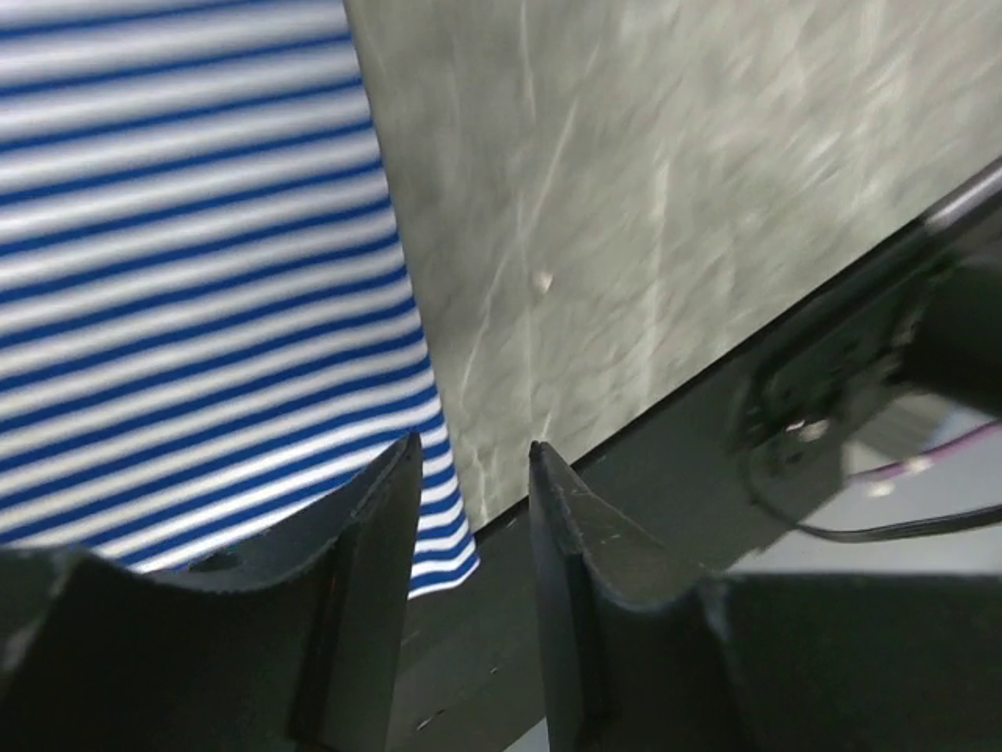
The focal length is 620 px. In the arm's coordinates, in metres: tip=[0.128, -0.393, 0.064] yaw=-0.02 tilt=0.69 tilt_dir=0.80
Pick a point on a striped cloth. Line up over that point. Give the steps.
Striped cloth: pixel (213, 351)
Going straight down, the gripper lands at: (403, 384)
Error right in the image: about -0.050 m
Error up in the image: about 0.019 m
Image right, in the arm's axes = (cos(yaw), sin(yaw)) = (cos(-0.02), sin(-0.02)) = (1.000, -0.020)
Image up, in the arm's axes = (-sin(yaw), cos(yaw)) = (0.020, 1.000)
Move = error right * image right + error up * image up = -0.050 * (1.000, -0.020) + 0.019 * (0.020, 1.000) = (-0.050, 0.020) m
Target = tip + move = (0.128, -0.393) + (-0.050, 0.020) = (0.078, -0.373) m
Distance to move = sqrt((-0.050)^2 + 0.020^2) = 0.054 m
Lined up before the move (within 0.02 m)? 0.054 >= 0.02, so no
